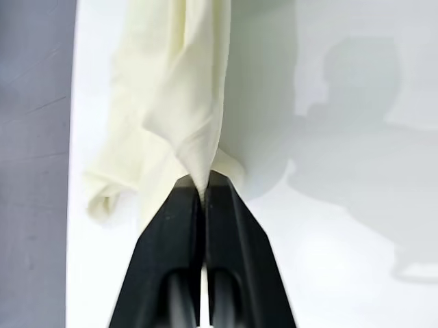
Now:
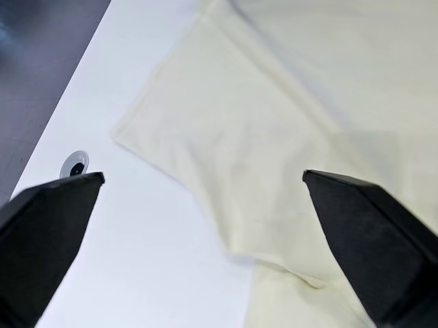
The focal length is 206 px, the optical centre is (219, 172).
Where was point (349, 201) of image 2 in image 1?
on the gripper
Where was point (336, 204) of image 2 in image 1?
on the gripper
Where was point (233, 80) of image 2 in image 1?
out of view
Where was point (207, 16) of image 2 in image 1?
out of view
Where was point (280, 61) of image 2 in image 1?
out of view
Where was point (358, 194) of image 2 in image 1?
on the gripper
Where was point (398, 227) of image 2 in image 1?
on the gripper
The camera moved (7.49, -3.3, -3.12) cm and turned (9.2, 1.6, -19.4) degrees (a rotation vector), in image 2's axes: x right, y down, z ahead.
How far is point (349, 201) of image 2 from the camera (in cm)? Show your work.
In image 1: it moves with the camera, so can't triangulate
Depth ≈ 6.8 cm
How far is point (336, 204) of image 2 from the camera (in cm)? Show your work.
In image 1: it moves with the camera, so can't triangulate
Depth ≈ 7.5 cm
